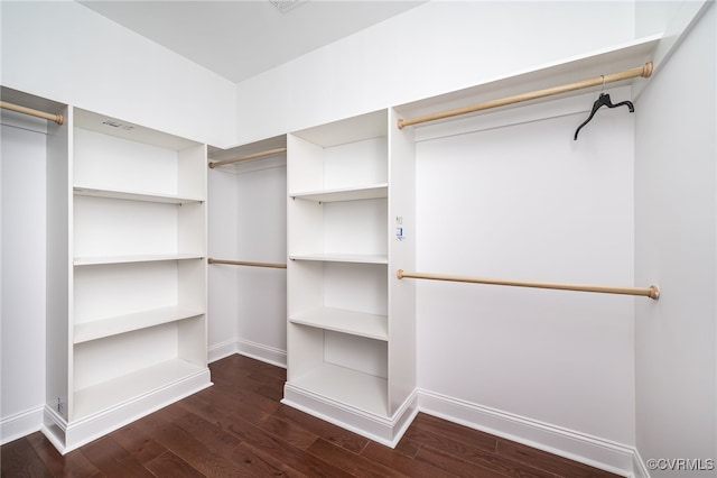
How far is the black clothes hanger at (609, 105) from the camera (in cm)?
133.9
